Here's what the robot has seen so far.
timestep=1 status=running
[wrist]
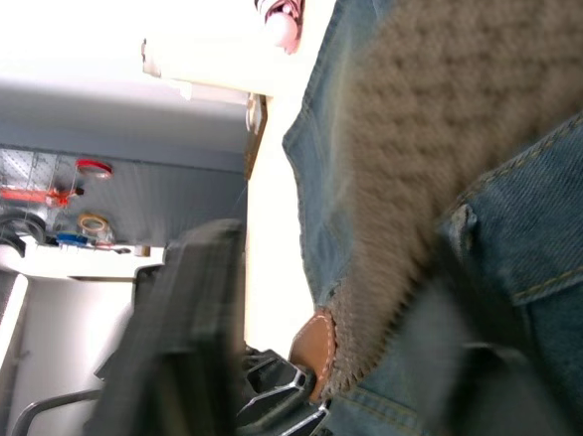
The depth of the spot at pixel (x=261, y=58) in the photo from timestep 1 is 0.613 m.
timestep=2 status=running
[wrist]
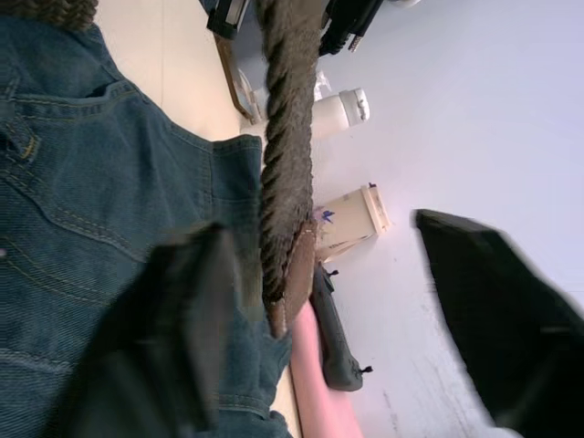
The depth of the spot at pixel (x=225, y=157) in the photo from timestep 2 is 0.380 m.
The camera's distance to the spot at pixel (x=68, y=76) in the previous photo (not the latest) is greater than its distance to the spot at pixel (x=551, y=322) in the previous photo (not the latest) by 0.728 m.
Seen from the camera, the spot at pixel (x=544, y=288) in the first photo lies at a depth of 0.131 m.
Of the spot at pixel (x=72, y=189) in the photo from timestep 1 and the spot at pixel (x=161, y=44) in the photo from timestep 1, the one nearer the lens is the spot at pixel (x=161, y=44) in the photo from timestep 1.
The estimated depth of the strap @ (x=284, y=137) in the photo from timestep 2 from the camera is 0.072 m.
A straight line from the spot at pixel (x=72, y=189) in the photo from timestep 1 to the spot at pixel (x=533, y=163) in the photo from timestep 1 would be 1.229 m long.
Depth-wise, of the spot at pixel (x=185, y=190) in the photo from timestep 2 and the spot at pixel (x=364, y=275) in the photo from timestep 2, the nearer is the spot at pixel (x=185, y=190) in the photo from timestep 2.
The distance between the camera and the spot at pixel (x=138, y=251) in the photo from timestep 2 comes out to 0.224 m.
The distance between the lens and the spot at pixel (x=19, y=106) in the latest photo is 0.166 m.
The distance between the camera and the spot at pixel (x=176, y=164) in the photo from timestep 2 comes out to 0.319 m.
